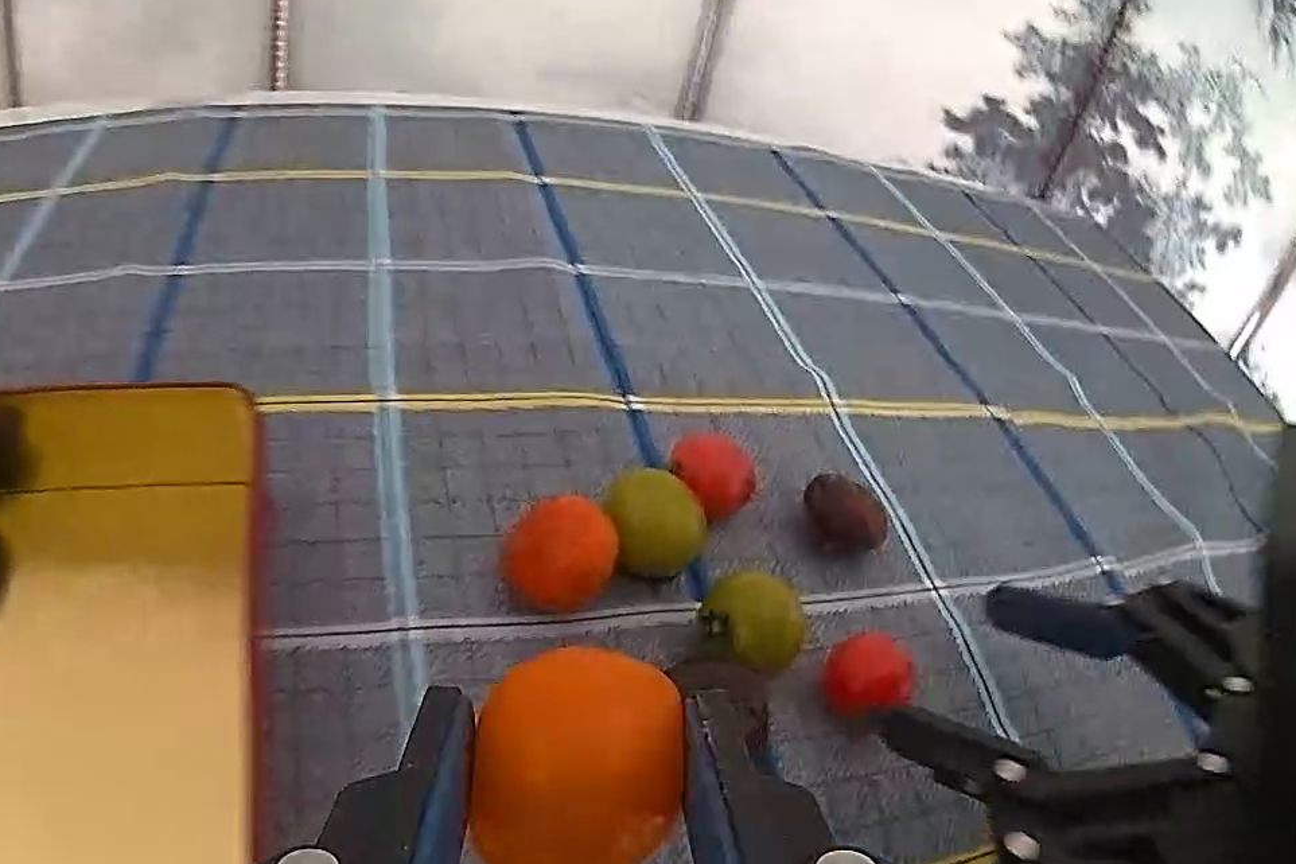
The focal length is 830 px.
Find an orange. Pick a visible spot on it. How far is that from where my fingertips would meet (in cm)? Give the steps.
Where the fingertips would meet: pixel (570, 712), depth ~ 13.1 cm
Orange: pixel (564, 548), depth ~ 25.1 cm
Ahead = object depth - fingertip depth = 25.1 - 13.1 = 12.0 cm
Right of the fingertips ~ -0.2 cm
Down from the fingertips ~ -1.9 cm
Distance = sqrt(ahead**2 + right**2 + down**2) = sqrt(12.0**2 + (-0.2)**2 + (-1.9)**2) = 12.2 cm
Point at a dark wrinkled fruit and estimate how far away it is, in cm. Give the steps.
Pixel: (848, 517)
Edge pixels: (833, 474), (859, 553)
Apparent size = sqrt((859 - 833)**2 + (553 - 474)**2) = 83 px
Real size ~ 3.2 cm
Depth = focal length * real size / apparent size = 830 * 3.2 / 83 = 32.0 cm
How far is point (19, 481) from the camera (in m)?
0.25
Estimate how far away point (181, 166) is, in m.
0.44
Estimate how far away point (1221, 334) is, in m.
1.02
